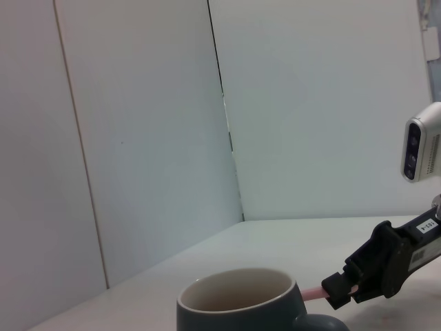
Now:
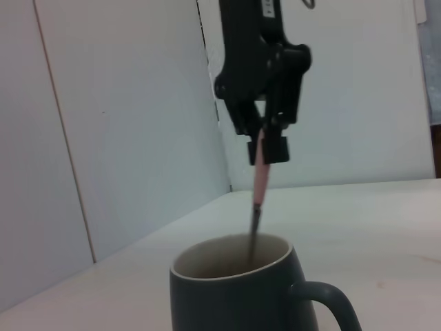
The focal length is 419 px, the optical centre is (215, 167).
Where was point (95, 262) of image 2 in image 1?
[108, 288]
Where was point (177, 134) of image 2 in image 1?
[191, 163]
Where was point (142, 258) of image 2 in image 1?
[154, 285]
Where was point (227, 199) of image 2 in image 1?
[239, 228]
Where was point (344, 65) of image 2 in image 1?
[355, 100]
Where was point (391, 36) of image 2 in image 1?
[401, 72]
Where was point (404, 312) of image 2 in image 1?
out of view
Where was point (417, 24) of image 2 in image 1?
[427, 61]
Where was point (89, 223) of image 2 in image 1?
[104, 249]
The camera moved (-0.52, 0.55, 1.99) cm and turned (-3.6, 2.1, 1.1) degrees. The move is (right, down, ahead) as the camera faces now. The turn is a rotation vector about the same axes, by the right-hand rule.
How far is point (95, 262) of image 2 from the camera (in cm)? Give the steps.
In image 1: (108, 288)
Lens distortion: small
Without the rotation = (108, 288) rotated by (3.6, -2.1, -1.1) degrees = (95, 263)
Parallax in y = 263 − 262 = 1 px, too small to triangulate
Depth ≈ 63.9 cm
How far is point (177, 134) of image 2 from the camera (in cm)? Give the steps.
In image 1: (191, 163)
Lens distortion: small
Without the rotation = (191, 163) rotated by (3.6, -2.1, -1.1) degrees = (175, 137)
Parallax in y = 137 − 134 = 3 px, too small to triangulate
Depth ≈ 82.7 cm
